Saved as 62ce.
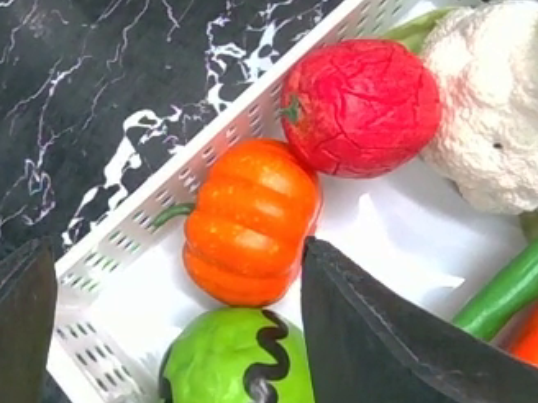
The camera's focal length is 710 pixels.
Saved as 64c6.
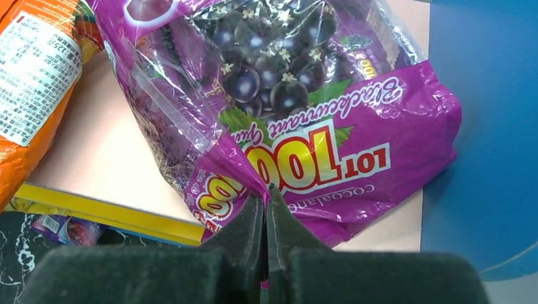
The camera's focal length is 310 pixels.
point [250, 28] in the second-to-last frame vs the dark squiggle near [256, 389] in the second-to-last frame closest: The dark squiggle near [256, 389] in the second-to-last frame.
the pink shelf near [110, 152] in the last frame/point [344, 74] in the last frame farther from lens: The pink shelf near [110, 152] in the last frame.
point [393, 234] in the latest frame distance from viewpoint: 16.1 cm.
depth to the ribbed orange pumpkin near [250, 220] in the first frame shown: 32.1 cm.
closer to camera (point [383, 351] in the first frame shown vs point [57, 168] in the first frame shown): Point [383, 351] in the first frame shown.
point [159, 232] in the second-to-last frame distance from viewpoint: 38.3 cm.
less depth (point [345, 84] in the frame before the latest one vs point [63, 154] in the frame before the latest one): Point [345, 84] in the frame before the latest one.
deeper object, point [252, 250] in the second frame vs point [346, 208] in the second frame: Point [346, 208] in the second frame.
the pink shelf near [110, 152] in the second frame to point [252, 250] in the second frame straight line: 13.6 cm.
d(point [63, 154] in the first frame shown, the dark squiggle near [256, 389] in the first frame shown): 18.7 cm.
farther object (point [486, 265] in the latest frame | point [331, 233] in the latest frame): Point [331, 233] in the latest frame.
